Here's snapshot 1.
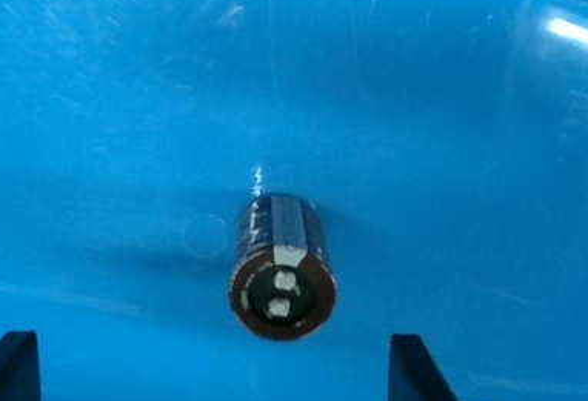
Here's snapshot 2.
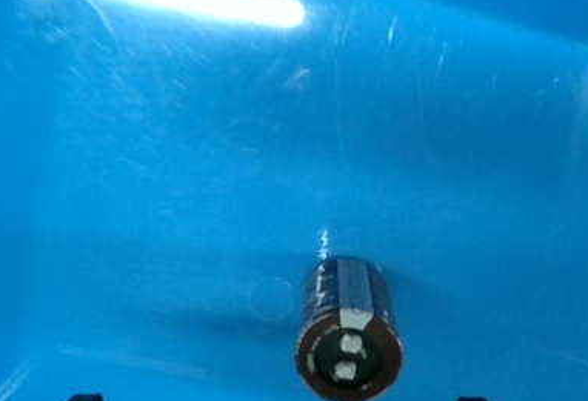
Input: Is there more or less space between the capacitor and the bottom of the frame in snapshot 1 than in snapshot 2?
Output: More.
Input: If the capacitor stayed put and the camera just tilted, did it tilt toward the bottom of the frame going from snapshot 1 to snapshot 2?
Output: No.
